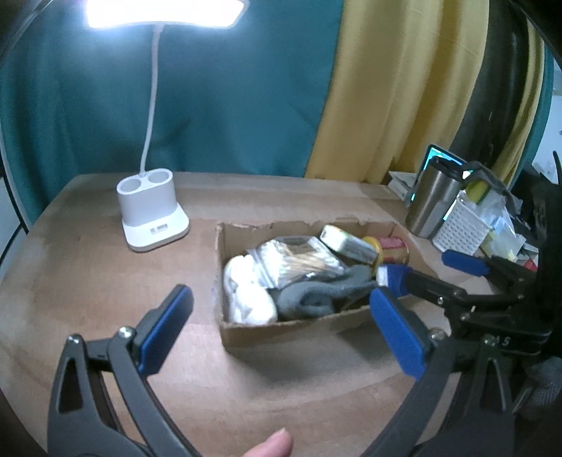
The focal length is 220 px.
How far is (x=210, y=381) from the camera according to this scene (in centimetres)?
16.0

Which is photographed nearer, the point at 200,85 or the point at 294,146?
the point at 200,85

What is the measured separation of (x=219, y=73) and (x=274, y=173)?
26.0 cm

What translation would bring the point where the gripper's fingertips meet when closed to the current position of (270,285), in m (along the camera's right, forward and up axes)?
(-0.007, 0.063, -0.019)

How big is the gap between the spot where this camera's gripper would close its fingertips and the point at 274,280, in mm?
65

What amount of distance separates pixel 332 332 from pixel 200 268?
17.9cm

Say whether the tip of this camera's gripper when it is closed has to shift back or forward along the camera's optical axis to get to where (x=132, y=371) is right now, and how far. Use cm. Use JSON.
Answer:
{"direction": "back", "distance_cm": 8.5}

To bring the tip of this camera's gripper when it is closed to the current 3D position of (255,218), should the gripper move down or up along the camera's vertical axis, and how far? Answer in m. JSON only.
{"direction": "up", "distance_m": 0.048}

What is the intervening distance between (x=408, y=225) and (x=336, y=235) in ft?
0.89

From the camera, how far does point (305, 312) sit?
156 mm

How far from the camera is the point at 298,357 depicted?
19.5 centimetres

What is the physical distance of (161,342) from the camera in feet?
0.24

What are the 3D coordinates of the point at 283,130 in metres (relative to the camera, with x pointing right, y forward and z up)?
(0.011, 0.417, 0.199)

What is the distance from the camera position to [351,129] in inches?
16.54

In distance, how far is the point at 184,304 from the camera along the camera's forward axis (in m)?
0.10

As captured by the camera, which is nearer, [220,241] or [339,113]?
[220,241]

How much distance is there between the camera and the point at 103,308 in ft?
0.59

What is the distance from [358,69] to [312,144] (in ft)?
0.66

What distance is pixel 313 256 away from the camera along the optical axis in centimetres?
21.6

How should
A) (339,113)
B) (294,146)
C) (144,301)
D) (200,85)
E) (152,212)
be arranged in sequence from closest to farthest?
(144,301) → (152,212) → (200,85) → (339,113) → (294,146)

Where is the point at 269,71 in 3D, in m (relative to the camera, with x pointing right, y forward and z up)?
(-0.017, 0.321, 0.284)

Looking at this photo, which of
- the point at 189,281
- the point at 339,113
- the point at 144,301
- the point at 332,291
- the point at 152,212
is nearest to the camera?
the point at 332,291

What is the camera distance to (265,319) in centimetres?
16.9

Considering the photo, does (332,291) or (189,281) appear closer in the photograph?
(332,291)

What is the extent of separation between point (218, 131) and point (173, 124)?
0.10 m

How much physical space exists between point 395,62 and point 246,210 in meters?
0.43

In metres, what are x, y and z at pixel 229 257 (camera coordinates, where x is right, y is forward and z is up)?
(-0.061, 0.264, -0.039)
